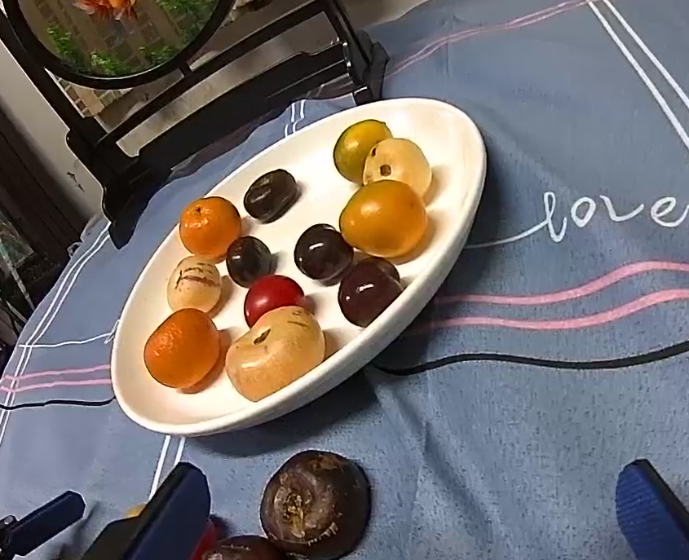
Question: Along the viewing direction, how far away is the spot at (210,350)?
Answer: 10.2 inches.

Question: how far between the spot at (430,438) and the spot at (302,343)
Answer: 2.5 inches.

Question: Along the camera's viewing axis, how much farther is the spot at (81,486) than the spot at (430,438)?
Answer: 4.0 inches.

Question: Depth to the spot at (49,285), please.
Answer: 60.6 inches.

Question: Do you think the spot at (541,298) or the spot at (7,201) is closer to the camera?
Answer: The spot at (541,298).

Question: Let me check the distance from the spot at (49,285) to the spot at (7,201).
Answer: 13.3 inches.

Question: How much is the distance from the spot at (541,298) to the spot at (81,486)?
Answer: 11.5 inches.

